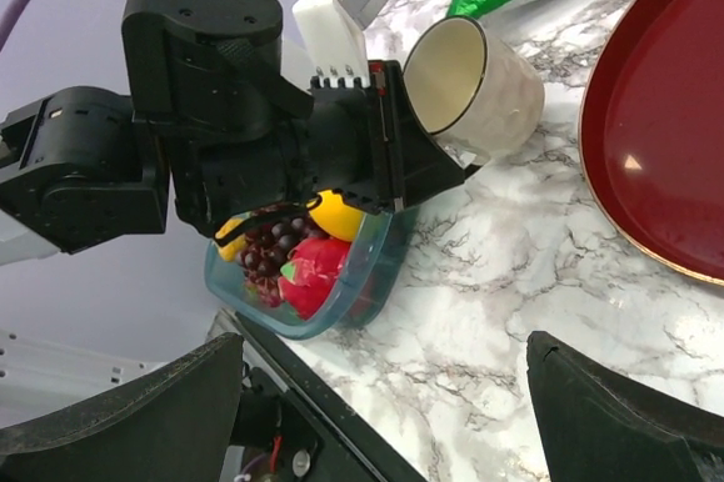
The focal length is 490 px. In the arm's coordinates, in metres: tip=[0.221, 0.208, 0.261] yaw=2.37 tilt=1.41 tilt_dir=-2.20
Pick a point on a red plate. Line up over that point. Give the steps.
Red plate: at (690, 121)
Where the gripper would land: (664, 439)
Error right in the image ≈ 0.076 m
Error up in the image ≈ 0.210 m
Image right, in the arm's axes = (cos(yaw), sin(yaw)) = (cos(2.37), sin(2.37)) = (-0.717, 0.697)
Image up, in the arm's axes = (-sin(yaw), cos(yaw)) = (-0.697, -0.717)
Move = error right * image right + error up * image up = 0.076 * (-0.717, 0.697) + 0.210 * (-0.697, -0.717) = (-0.201, -0.098) m
Target = tip + move = (0.221, 0.208) + (-0.201, -0.098) = (0.020, 0.110) m
Length of the move = sqrt((-0.201)^2 + (-0.098)^2) = 0.224 m
Lined up already (within 0.02 m)? 0.224 >= 0.02, so no
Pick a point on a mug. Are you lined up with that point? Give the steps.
Mug: at (477, 95)
Where the gripper would land: (664, 439)
Error right in the image ≈ -0.026 m
Error up in the image ≈ 0.219 m
Image right, in the arm's axes = (cos(yaw), sin(yaw)) = (cos(2.37), sin(2.37)) = (-0.717, 0.697)
Image up, in the arm's axes = (-sin(yaw), cos(yaw)) = (-0.697, -0.717)
Move = error right * image right + error up * image up = -0.026 * (-0.717, 0.697) + 0.219 * (-0.697, -0.717) = (-0.134, -0.175) m
Target = tip + move = (0.221, 0.208) + (-0.134, -0.175) = (0.087, 0.033) m
Length of the move = sqrt((-0.134)^2 + (-0.175)^2) = 0.220 m
Lined up (within 0.02 m)? 0.220 >= 0.02, so no
